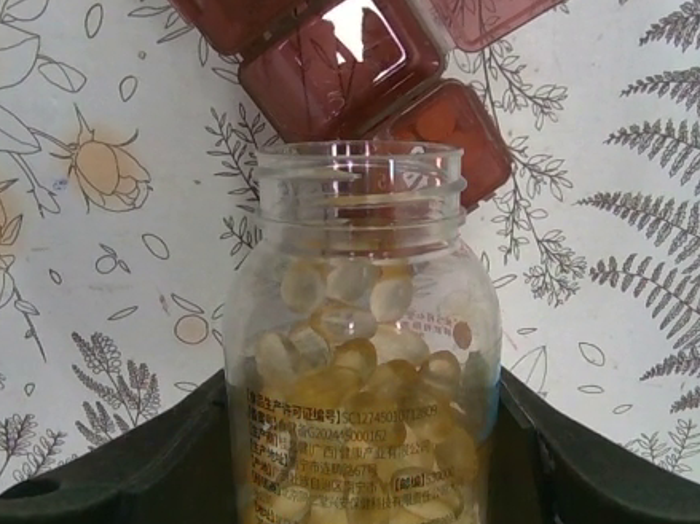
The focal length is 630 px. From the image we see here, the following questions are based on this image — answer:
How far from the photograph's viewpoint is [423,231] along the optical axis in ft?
0.34

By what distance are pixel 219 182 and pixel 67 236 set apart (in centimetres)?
4.1

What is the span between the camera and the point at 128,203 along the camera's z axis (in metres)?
0.16

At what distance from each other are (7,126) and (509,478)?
0.14 m

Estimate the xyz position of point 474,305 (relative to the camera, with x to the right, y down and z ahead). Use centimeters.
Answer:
(2.1, 0.7, 10.7)

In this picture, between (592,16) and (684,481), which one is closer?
(684,481)

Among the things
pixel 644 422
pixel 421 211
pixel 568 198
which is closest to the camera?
pixel 421 211

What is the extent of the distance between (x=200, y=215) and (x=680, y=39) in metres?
0.13

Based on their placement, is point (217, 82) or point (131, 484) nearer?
point (131, 484)

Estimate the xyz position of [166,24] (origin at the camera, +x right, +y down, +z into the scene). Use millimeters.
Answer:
(-41, -54, 145)

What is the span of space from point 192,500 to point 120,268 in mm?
89

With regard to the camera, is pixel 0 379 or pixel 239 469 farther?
pixel 0 379

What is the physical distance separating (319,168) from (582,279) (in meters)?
0.11

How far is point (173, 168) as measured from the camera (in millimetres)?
157

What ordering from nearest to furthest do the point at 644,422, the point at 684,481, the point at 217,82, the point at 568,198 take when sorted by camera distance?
the point at 684,481 → the point at 217,82 → the point at 568,198 → the point at 644,422

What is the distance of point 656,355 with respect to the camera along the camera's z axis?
0.19 meters

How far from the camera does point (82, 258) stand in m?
0.16

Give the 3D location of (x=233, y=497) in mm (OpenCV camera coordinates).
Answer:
(-22, 44, 116)

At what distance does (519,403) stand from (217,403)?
0.05 metres

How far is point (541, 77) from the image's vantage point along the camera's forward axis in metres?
0.16

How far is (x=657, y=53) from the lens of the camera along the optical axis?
0.16 metres

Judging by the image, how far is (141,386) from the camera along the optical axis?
0.18 m

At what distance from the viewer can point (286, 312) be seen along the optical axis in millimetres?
102
